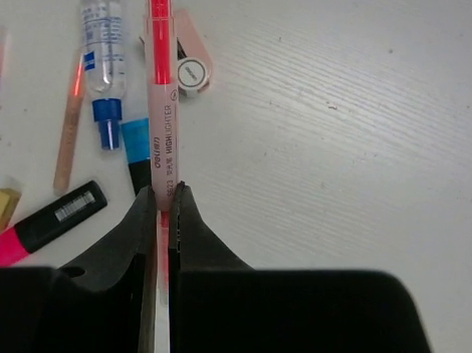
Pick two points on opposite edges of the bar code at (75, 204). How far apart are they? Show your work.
True span ≈ 3.4 cm
Opposite edges: (56, 217), (93, 194)
Apparent span = sqrt((93 - 56)^2 + (217 - 194)^2) = 44 px
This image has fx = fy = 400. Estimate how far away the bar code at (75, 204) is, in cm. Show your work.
Depth = focal length * true span / apparent span = 400 * 3.4 / 44 = 30.9 cm
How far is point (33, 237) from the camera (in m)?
0.307
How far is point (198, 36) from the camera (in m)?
0.302
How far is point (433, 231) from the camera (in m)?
0.301
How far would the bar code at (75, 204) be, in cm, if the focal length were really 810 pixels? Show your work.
Depth = focal length * true span / apparent span = 810 * 3.4 / 44 = 62.6 cm
